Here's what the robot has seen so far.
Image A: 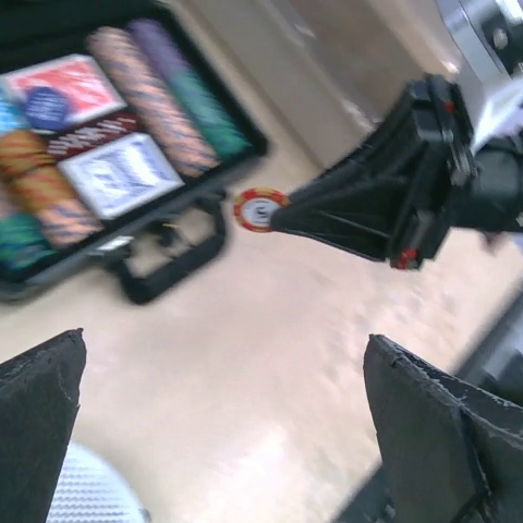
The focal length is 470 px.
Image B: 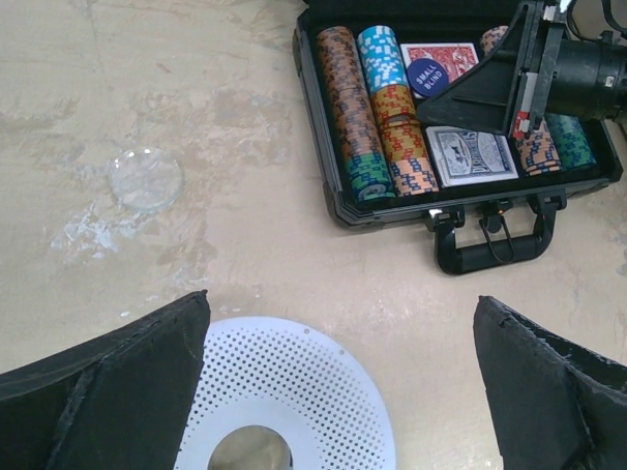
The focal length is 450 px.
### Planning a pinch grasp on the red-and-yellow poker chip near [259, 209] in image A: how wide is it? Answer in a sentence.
In reality, the red-and-yellow poker chip near [259, 209] in image A is 2.7 centimetres wide.

